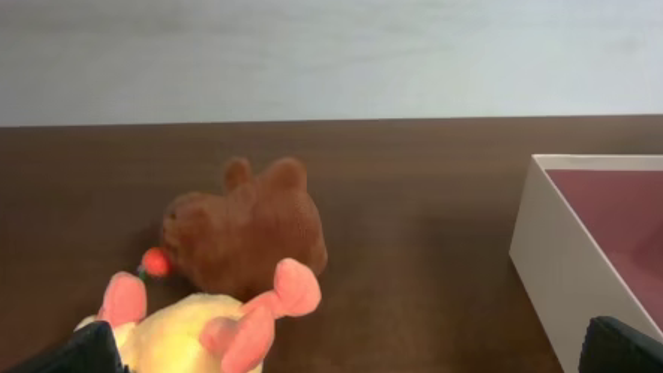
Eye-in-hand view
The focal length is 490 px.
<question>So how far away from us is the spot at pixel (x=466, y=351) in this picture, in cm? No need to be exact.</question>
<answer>31 centimetres</answer>
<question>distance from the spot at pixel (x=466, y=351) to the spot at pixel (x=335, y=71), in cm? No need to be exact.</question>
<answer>39 centimetres</answer>
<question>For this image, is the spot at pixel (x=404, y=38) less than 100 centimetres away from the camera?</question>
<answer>yes</answer>
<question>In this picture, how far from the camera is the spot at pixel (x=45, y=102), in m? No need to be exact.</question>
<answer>0.60 metres</answer>
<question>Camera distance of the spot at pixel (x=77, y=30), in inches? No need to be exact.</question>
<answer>22 inches</answer>
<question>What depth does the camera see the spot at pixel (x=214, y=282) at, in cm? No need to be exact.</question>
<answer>33 centimetres</answer>
